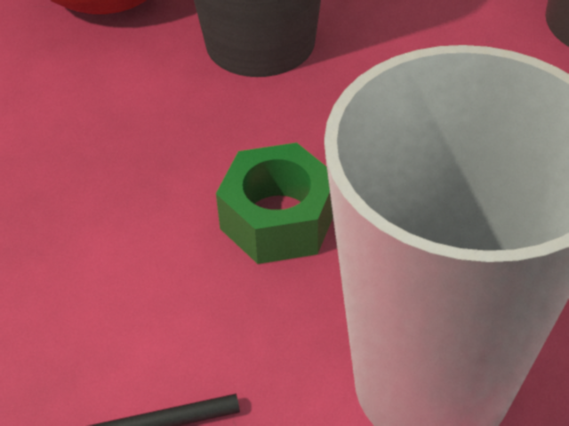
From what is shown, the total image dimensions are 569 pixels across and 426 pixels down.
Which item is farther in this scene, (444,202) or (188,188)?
(188,188)

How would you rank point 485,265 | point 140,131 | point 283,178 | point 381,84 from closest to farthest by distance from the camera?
point 485,265 < point 381,84 < point 283,178 < point 140,131

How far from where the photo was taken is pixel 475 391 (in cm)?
26.3

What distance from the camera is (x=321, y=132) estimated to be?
0.392 metres

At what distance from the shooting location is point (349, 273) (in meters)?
0.248

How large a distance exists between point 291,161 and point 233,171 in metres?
0.022

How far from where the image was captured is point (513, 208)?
0.280 metres

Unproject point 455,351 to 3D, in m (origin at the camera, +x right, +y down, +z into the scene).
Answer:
(0.043, 0.035, 0.243)

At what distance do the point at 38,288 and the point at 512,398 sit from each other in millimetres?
168

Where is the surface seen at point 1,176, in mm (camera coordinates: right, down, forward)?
(-112, -15, 381)

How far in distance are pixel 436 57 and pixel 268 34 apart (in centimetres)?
15.2

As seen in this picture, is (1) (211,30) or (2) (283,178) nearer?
(2) (283,178)

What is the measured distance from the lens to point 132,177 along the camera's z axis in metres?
0.379

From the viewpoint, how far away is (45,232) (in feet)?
1.185

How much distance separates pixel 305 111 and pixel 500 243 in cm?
13.3

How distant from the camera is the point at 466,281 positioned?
8.49 inches

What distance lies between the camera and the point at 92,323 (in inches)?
13.16
